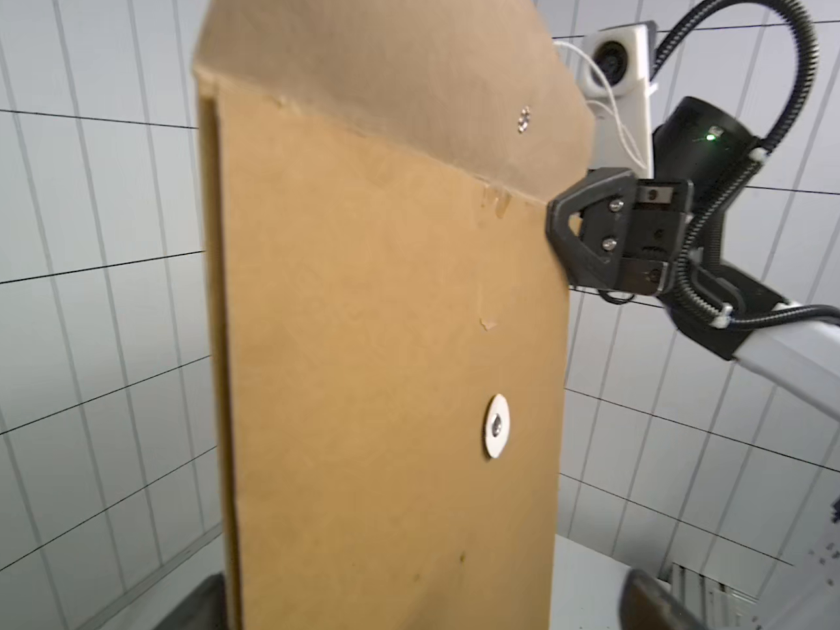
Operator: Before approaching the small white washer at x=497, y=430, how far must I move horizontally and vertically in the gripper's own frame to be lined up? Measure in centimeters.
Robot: right by 4 centimeters and down by 3 centimeters
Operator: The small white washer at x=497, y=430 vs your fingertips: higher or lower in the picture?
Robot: higher
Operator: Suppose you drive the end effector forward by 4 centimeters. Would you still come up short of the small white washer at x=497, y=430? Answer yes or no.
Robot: yes
